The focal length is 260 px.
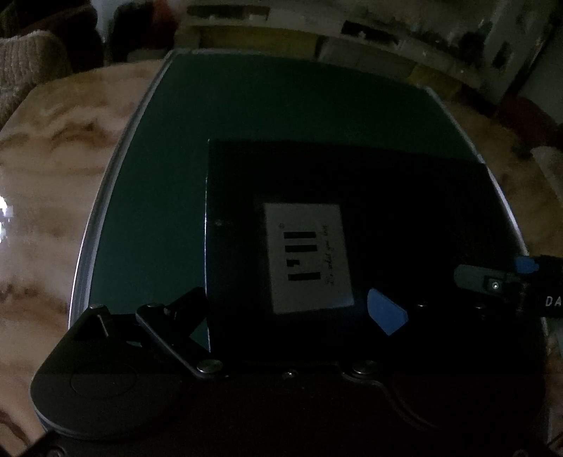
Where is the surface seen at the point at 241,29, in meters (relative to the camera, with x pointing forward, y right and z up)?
(1.205, -0.270, 1.159)

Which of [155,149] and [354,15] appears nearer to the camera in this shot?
[155,149]

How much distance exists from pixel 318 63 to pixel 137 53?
1442 millimetres

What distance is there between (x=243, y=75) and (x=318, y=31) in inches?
52.70

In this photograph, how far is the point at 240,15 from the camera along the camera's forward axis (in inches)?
45.71

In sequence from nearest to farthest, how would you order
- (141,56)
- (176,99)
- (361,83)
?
(176,99)
(361,83)
(141,56)

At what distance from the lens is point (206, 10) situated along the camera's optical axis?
43.36 inches

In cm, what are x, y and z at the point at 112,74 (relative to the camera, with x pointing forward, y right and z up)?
(34.2, -32.2, 28.0)

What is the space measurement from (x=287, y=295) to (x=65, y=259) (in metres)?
0.21

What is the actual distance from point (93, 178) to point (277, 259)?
238 mm

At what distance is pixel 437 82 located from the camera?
5.059ft

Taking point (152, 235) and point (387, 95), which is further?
point (387, 95)

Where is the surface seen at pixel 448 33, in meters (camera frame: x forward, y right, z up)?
(1.354, 1.275, 1.532)

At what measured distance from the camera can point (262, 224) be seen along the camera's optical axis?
0.15 m

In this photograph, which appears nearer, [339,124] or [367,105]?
[339,124]

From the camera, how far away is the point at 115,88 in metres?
0.32

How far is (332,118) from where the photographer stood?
329 mm

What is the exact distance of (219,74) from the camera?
0.34 m

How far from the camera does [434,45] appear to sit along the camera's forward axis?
51.73 inches

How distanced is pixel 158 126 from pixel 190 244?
0.533 ft

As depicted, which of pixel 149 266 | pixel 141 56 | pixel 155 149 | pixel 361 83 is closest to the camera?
pixel 149 266

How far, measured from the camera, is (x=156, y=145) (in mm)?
252
